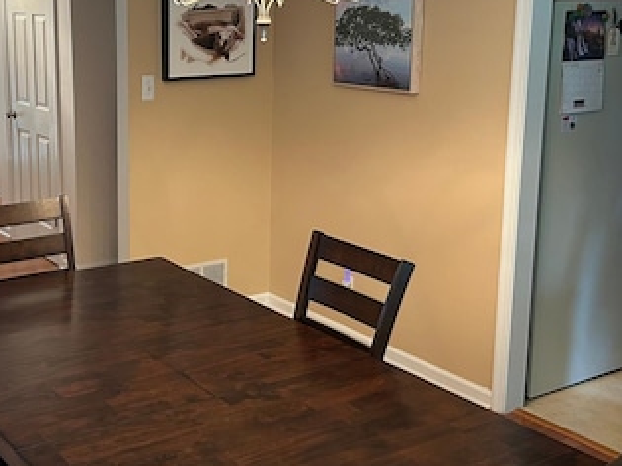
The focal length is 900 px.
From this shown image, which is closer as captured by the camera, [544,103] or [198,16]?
[544,103]

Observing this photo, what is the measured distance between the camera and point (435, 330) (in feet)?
13.4

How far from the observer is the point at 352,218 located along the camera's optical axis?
14.2 feet

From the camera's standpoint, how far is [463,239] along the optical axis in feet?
12.7

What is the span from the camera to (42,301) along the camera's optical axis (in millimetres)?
2686

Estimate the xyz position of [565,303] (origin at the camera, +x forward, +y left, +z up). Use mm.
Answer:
(4011, -1070, -291)

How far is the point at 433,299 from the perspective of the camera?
13.3ft

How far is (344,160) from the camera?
431 cm

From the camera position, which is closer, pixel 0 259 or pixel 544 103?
pixel 0 259

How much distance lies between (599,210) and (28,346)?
2.63 meters

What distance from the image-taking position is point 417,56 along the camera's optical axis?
385cm

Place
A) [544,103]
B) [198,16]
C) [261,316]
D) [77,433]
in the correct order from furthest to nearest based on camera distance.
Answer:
[198,16], [544,103], [261,316], [77,433]

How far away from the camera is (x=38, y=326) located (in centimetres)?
248

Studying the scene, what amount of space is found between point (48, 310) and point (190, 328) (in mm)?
445

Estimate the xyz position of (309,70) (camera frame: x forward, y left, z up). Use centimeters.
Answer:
(442, 1, 80)

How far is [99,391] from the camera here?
2.09 meters

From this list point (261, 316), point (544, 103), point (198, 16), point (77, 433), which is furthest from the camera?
point (198, 16)

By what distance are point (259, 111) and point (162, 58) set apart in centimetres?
64

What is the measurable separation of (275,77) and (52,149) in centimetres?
162

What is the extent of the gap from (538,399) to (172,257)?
72.3 inches

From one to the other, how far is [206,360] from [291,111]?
8.05 ft

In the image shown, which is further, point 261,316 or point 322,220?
point 322,220

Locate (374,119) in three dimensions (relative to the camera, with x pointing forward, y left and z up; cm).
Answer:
(412, -28, 52)
